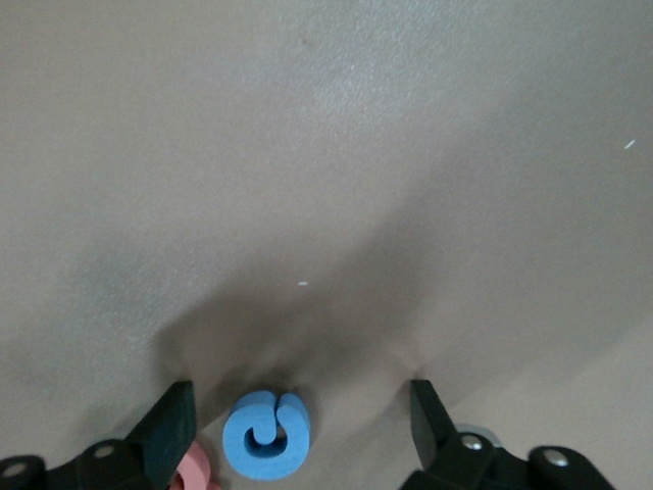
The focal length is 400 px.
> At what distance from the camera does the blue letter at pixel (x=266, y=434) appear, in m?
It's 0.142 metres away.
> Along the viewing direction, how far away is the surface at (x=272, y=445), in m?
The surface at (x=272, y=445) sits about 0.149 metres away.
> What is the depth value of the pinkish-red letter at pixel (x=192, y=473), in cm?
I'd say 14.4 centimetres.
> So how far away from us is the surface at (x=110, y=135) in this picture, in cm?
The depth is 13.0 centimetres.
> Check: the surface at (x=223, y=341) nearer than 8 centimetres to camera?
No
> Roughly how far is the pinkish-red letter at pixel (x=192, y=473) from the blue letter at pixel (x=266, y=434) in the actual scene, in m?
Roughly 0.032 metres.
